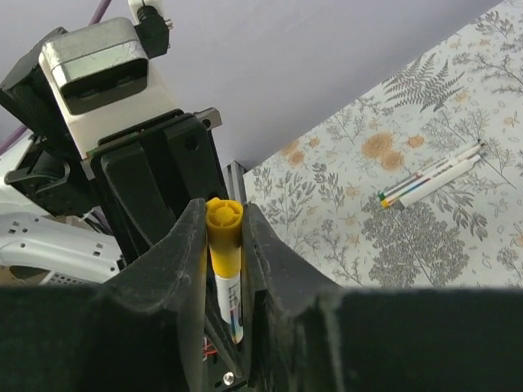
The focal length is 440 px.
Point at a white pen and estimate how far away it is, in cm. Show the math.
Location: (428, 187)
Edges: (400, 204), (479, 157)
Size in pixels = √((479 − 400)² + (204 − 157)²) = 92 px
Real size ≈ 10.1 cm
Depth = focal length × real size / size in pixels = 440 × 10.1 / 92 = 48.3 cm
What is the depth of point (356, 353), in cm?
3.2
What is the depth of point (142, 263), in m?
0.09
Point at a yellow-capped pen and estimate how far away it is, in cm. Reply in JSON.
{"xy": [225, 212], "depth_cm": 13.1}
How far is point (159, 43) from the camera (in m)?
0.21
